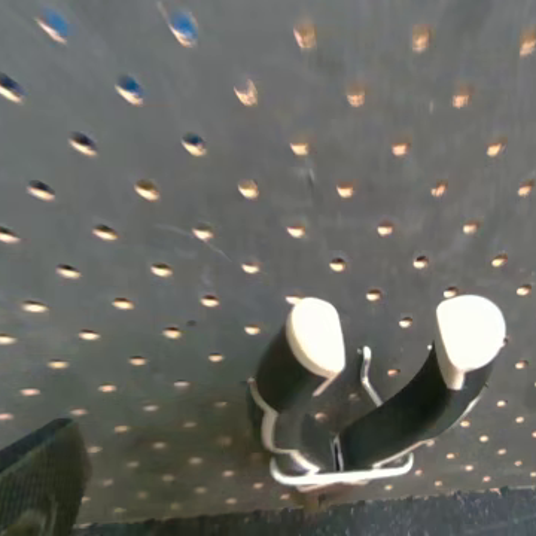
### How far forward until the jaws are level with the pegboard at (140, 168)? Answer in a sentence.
Along the gripper's pointing direction, the pegboard at (140, 168) lies ahead of the fingertips by 4.4 cm.

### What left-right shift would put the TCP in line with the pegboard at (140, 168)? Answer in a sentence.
Taken left-right from the claw, the pegboard at (140, 168) is located 4.4 cm left.

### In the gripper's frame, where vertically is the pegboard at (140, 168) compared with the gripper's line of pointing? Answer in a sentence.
In the gripper frame, the pegboard at (140, 168)'s up/down displacement from the approach line is 4.4 cm up.

